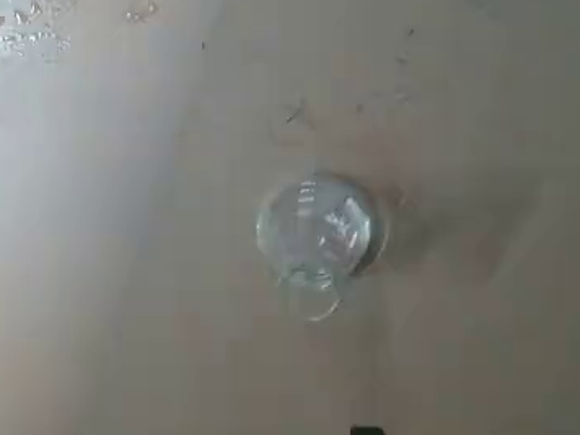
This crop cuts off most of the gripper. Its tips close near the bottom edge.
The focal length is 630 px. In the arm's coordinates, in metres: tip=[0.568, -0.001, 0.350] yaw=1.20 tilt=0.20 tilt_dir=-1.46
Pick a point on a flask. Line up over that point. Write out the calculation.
Flask: pixel (320, 232)
Going straight down, the gripper lands at: (274, 189)
Gap right in the image ≈ 0.036 m
Gap up in the image ≈ -0.032 m
Image right, in the arm's axes = (cos(yaw), sin(yaw)) = (cos(1.20), sin(1.20)) = (0.362, 0.932)
Image up, in the arm's axes = (-sin(yaw), cos(yaw)) = (-0.932, 0.362)
Move = gap right × image right + gap up × image up = 0.036 × (0.362, 0.932) + (-0.032) × (-0.932, 0.362) = (0.043, 0.022) m
New position = tip + move = (0.568, -0.001) + (0.043, 0.022) = (0.611, 0.021) m
Distance to move = √(0.043² + 0.022²) = 0.048 m
Lined up before moving (within 0.02 m)? 0.048 ≥ 0.02, so no
